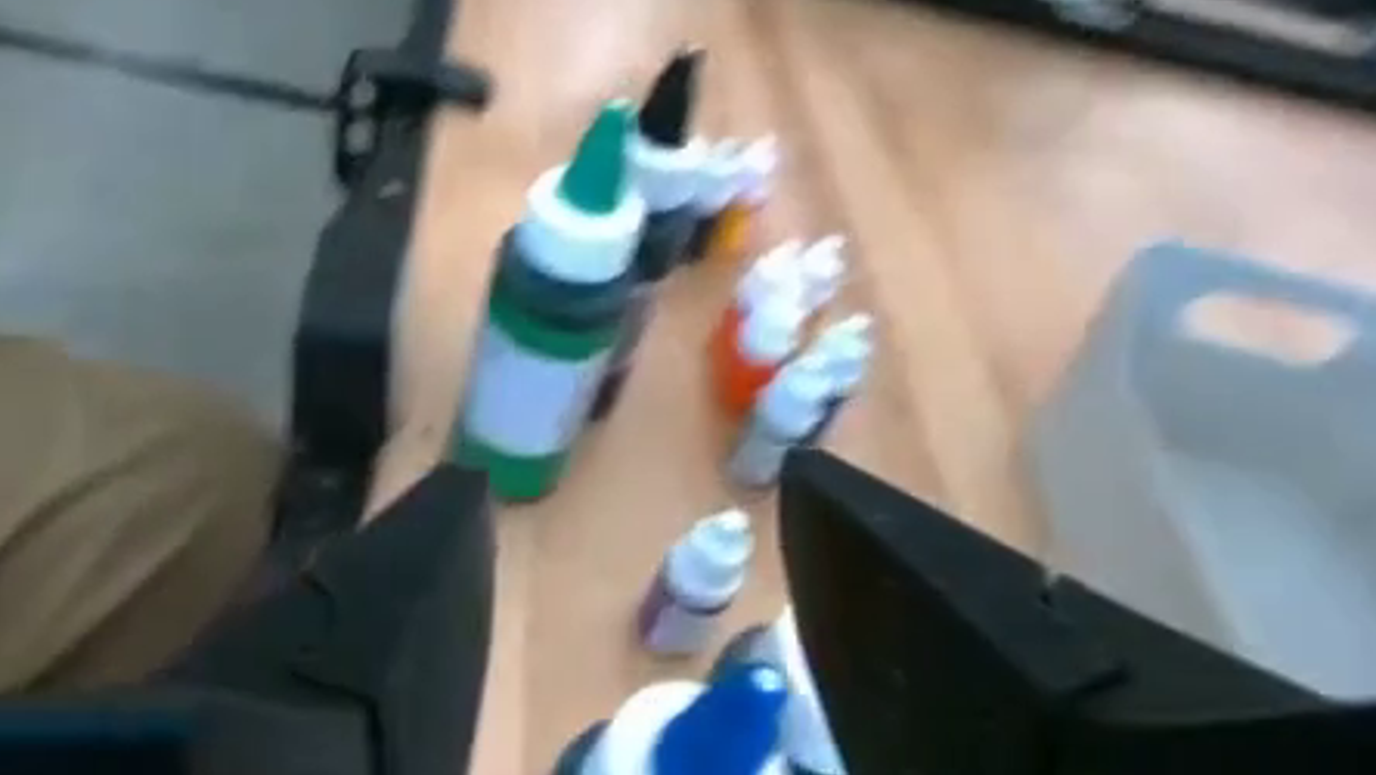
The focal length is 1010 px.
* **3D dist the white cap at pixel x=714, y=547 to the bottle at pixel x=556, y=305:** 6.8 centimeters
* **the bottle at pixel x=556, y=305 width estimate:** 3.2 centimeters
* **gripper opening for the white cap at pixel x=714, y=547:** 1.9 centimeters
